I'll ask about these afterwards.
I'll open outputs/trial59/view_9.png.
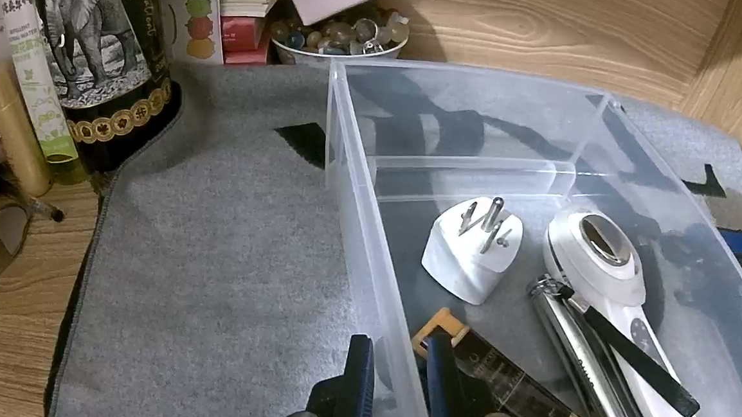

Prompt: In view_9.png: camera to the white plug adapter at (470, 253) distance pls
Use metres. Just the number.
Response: 0.157

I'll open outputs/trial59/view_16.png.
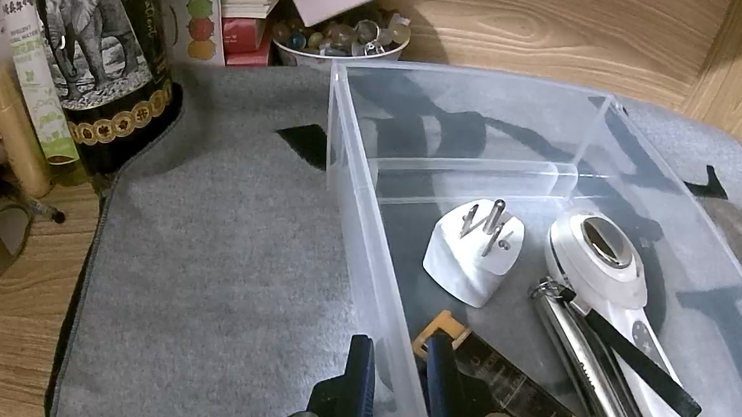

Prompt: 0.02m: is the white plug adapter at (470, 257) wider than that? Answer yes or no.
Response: yes

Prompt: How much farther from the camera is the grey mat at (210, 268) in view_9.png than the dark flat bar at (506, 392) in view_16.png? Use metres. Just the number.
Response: 0.028

